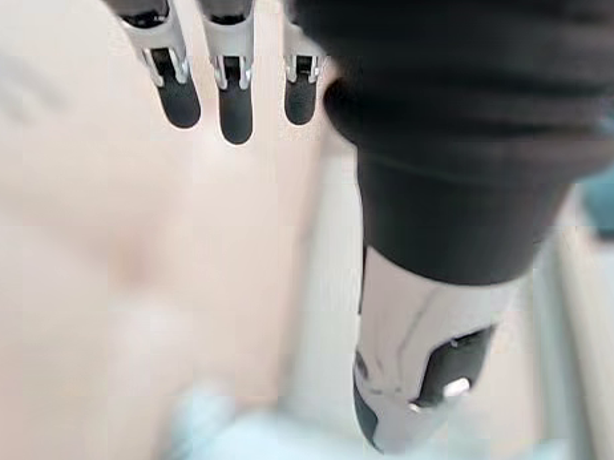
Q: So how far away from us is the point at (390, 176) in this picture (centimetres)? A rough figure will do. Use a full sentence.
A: In camera coordinates, the point at (390, 176) has a depth of 6 centimeters.
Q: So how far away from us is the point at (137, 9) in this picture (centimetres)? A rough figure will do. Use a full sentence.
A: In camera coordinates, the point at (137, 9) has a depth of 10 centimeters.
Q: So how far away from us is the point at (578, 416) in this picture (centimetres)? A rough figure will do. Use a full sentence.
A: In camera coordinates, the point at (578, 416) has a depth of 50 centimeters.
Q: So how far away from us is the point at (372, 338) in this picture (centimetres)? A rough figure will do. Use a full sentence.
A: In camera coordinates, the point at (372, 338) has a depth of 9 centimeters.
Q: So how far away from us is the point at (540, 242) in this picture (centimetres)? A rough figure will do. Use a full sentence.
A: In camera coordinates, the point at (540, 242) has a depth of 7 centimeters.
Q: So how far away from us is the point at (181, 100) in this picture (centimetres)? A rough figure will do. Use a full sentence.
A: In camera coordinates, the point at (181, 100) has a depth of 15 centimeters.
